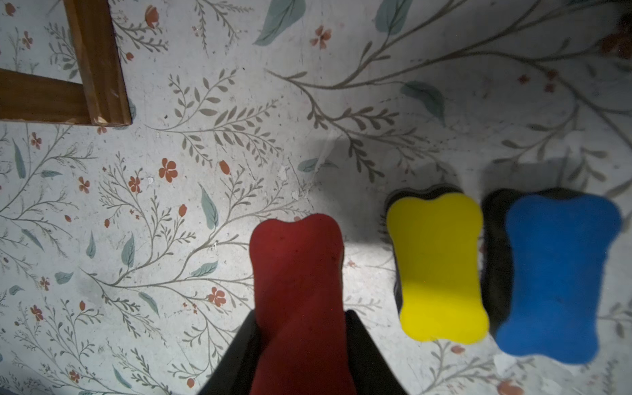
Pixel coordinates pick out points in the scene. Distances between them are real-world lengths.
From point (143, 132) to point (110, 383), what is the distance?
0.251 meters

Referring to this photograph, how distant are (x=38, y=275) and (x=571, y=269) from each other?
42.0cm

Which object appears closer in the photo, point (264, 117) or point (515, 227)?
point (515, 227)

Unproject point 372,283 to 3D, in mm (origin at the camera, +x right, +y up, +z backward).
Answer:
(34, -48, -141)

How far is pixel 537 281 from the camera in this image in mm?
103

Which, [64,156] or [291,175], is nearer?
[291,175]

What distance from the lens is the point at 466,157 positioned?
118 millimetres

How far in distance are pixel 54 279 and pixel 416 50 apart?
36.6cm

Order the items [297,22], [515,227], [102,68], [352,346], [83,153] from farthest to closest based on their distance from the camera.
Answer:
[83,153]
[102,68]
[297,22]
[515,227]
[352,346]

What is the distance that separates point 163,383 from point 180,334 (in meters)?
0.062

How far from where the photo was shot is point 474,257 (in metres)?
0.108

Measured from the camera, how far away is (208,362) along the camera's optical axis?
190mm

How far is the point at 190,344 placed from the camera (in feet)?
0.627

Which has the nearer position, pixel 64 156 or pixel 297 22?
pixel 297 22

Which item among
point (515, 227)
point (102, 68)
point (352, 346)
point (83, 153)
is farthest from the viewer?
point (83, 153)

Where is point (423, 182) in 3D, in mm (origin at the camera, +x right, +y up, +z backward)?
(57, 8, -125)

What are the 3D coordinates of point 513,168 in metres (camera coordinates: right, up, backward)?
(0.095, 0.013, -0.115)

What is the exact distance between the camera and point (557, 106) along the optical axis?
0.350 feet

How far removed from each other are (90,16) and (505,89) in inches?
9.71

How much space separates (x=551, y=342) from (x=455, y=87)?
115mm

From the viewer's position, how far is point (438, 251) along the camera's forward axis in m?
0.110

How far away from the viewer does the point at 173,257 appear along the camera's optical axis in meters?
0.177

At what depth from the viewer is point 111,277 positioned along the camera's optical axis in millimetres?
199
